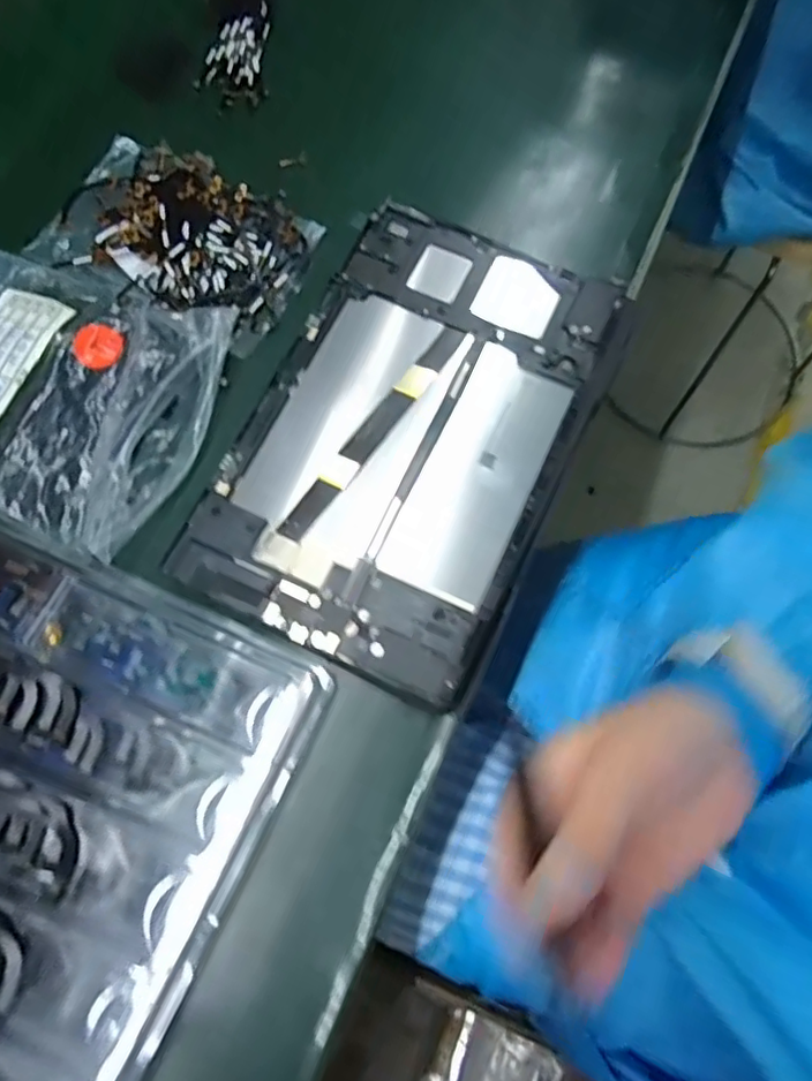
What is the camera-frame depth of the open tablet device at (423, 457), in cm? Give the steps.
Edge pixels: (497, 244), (305, 648)
True size across the line of sight ≈ 22.6 cm
Size in the image = √((497 - 305)² + (648 - 244)²) = 447 px
Focal length ≈ 660 px
Depth = focal length · true size / size in the image = 660 · 22.6 / 447 = 33.4 cm
